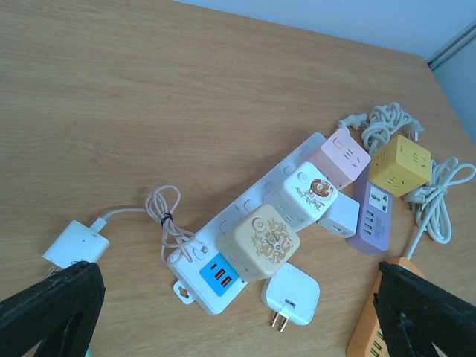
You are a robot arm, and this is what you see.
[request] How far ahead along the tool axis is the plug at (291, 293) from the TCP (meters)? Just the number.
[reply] 0.177
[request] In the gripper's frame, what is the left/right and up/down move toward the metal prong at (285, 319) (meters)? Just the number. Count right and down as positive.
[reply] 0.055, 0.225
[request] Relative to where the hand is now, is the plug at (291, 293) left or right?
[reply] right
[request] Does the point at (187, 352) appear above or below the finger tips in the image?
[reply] below
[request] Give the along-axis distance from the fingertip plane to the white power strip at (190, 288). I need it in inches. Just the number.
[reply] 5.8
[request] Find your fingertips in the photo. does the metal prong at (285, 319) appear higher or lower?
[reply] lower
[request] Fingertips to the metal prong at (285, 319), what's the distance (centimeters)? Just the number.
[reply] 28.2
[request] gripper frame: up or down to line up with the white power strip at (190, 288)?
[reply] down
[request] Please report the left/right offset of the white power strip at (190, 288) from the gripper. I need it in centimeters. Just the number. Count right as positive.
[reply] -4.9
